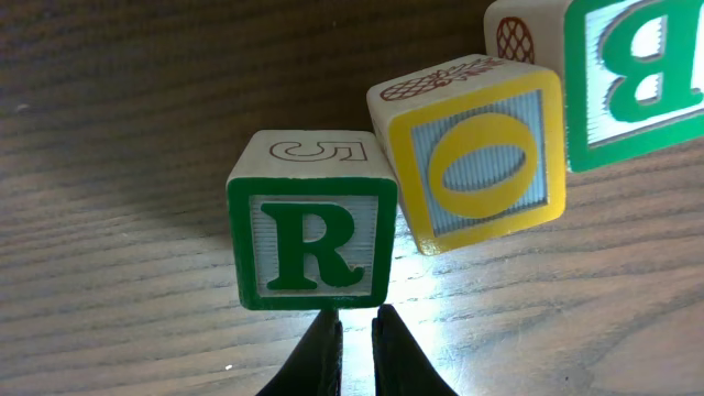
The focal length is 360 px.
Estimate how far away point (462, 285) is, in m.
0.113
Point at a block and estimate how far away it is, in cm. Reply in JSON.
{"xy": [311, 180], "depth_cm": 6.0}
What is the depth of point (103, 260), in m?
0.097
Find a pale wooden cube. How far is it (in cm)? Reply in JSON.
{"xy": [622, 45], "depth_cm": 5.6}
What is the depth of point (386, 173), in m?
0.063
